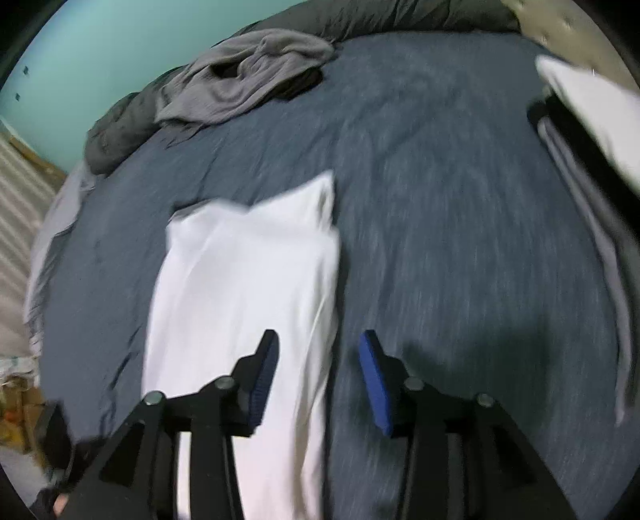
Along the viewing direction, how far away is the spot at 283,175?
It's roughly 28.9 cm from the lens.
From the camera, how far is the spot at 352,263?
21.3 cm from the camera.
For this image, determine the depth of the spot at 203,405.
6.7 cm from the camera.
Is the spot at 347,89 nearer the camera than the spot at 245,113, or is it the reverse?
The spot at 347,89 is closer to the camera.
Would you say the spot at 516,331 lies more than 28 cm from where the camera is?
nope
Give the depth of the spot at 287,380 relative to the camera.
That's 17.7 cm.
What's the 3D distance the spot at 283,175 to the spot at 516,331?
Roughly 29.7 cm.
